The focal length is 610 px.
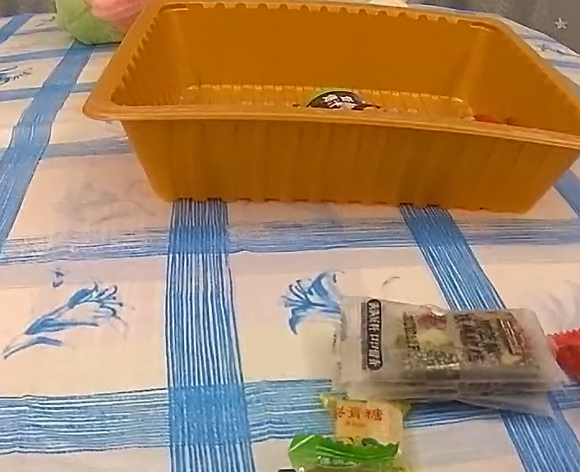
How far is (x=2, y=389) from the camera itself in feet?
0.687

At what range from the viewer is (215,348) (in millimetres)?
234

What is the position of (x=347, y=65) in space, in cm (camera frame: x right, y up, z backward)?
(4.1, 12.9, -44.7)

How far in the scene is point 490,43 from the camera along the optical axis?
0.433 metres

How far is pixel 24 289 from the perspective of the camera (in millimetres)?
259

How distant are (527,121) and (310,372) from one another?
0.239m

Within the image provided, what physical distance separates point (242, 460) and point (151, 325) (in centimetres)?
7.6

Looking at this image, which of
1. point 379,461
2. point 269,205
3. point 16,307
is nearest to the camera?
point 379,461

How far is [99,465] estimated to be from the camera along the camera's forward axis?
0.184 meters

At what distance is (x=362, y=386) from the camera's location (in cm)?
20.0

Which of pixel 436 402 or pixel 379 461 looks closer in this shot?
pixel 379 461

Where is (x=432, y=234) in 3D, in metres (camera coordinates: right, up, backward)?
(0.073, 0.002, -0.309)

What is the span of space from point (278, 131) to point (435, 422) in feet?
0.492

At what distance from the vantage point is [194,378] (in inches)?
8.66

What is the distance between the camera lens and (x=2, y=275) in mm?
266

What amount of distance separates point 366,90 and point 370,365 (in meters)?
0.298

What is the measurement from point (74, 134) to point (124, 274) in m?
0.160

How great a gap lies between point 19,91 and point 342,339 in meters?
0.372

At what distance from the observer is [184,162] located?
299 millimetres

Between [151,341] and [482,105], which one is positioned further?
[482,105]

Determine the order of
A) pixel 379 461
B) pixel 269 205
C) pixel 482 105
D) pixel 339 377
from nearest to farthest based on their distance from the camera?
pixel 379 461 → pixel 339 377 → pixel 269 205 → pixel 482 105

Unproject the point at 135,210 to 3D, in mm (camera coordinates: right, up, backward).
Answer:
(-80, 14, -313)

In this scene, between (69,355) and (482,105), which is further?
(482,105)
